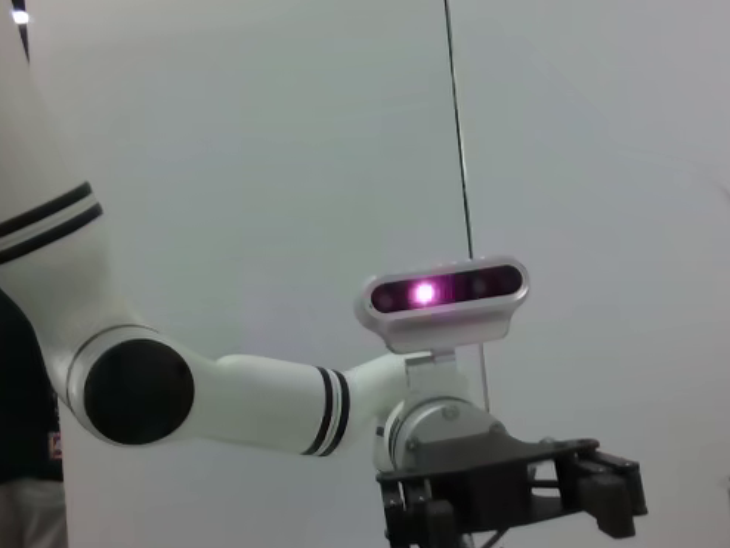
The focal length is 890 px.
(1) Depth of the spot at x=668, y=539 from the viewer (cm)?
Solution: From the look of it, the spot at x=668, y=539 is 81.9 centimetres from the camera.
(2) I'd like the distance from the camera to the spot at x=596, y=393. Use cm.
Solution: The picture puts the spot at x=596, y=393 at a depth of 82.2 centimetres.
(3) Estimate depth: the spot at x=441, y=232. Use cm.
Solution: From the look of it, the spot at x=441, y=232 is 82.8 centimetres from the camera.
